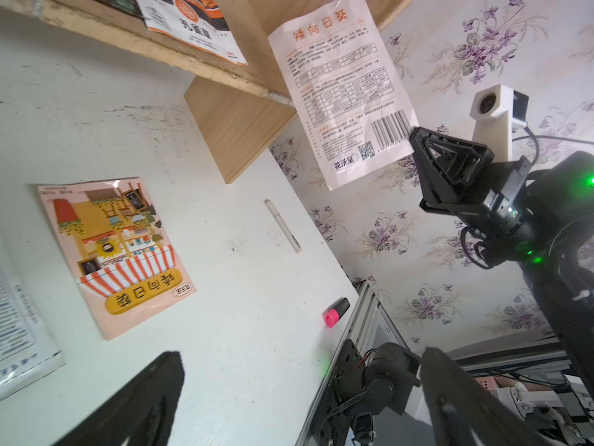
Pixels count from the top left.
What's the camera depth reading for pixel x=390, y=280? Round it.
roughly 0.72 m
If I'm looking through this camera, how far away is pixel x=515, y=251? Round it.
roughly 0.28 m
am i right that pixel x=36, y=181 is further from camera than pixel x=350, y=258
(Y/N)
N
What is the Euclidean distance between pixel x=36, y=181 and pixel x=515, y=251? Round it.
roughly 0.54 m
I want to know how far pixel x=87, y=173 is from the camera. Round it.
roughly 0.32 m
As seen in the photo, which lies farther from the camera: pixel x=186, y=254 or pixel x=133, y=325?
pixel x=186, y=254
